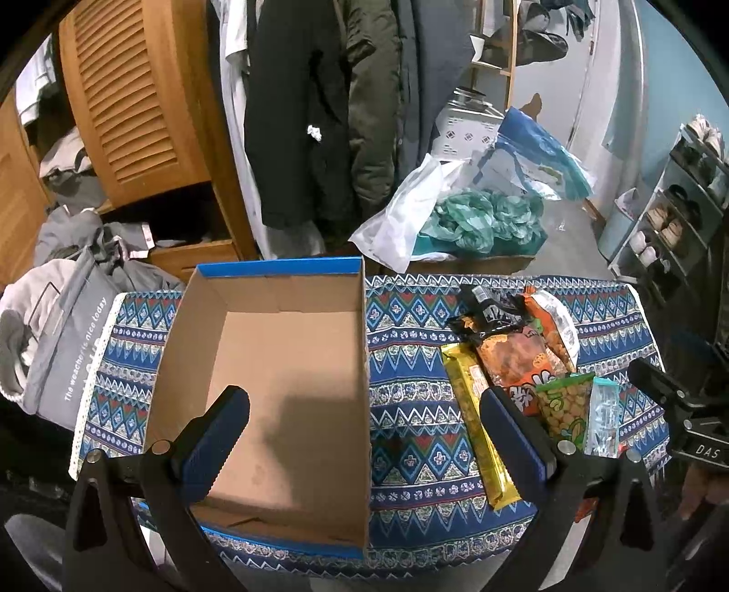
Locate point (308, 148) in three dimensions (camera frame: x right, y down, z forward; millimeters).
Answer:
(-108, -316, 487)

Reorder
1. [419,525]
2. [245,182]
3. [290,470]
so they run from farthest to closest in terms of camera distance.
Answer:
[245,182]
[290,470]
[419,525]

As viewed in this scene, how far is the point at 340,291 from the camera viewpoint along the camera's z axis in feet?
1.204

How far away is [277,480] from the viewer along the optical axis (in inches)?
10.87

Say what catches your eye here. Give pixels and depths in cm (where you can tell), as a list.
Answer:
- patterned blue tablecloth [410,433]: 29.5 cm
- empty cardboard box [283,364]: 36.4 cm
- grey bag [69,355]
- louvred wooden wardrobe [128,91]

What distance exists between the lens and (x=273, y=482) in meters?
0.274

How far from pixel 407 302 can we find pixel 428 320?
40 mm

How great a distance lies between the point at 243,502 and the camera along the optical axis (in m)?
0.256

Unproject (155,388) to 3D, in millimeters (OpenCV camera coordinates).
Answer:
(-221, 87, 229)

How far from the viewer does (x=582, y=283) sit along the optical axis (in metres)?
0.428

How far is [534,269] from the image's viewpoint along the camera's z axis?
97.7 cm

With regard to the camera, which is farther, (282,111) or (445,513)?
(282,111)

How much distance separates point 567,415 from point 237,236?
2.758ft

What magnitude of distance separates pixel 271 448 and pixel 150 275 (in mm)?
755

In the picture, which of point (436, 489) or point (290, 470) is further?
point (290, 470)

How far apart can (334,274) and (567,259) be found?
120.4cm

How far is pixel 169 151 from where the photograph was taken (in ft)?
1.545

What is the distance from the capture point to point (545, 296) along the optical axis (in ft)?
1.152
